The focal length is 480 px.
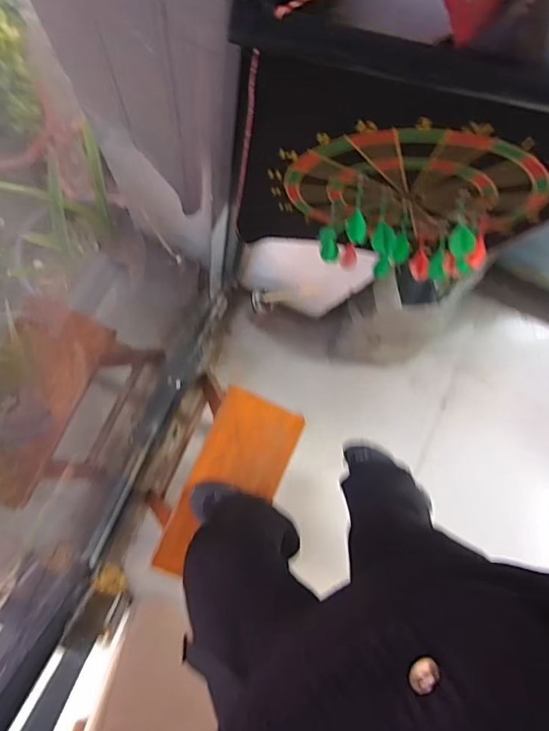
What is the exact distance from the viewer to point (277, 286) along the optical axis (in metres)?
1.251

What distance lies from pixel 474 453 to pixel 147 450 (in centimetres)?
109.9

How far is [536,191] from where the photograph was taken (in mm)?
532

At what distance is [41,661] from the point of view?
1054 mm

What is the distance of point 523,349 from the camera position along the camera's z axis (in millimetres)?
1668

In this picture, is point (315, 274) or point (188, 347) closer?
point (315, 274)

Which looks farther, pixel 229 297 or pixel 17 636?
pixel 229 297

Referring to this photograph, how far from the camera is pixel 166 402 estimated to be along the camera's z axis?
57.87 inches

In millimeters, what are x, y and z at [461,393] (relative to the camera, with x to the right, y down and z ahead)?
(649, 96, 1657)

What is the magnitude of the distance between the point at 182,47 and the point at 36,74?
967 mm

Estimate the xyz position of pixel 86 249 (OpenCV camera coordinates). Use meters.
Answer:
(-0.458, -0.284, 1.149)

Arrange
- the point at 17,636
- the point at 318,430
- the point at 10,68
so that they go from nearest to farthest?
1. the point at 17,636
2. the point at 10,68
3. the point at 318,430

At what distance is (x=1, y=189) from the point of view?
1220mm

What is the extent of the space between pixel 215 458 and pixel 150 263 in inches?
22.32

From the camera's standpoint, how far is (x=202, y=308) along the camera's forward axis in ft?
4.765

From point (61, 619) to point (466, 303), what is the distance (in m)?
1.481

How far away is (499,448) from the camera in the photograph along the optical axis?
168.0 centimetres

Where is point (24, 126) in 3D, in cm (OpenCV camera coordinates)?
(-68.7, -65.6, 127.3)

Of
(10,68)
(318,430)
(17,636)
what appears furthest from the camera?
(318,430)

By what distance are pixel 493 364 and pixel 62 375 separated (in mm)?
1364

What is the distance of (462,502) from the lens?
1.643 m

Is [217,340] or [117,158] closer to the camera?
[117,158]

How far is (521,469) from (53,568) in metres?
1.526
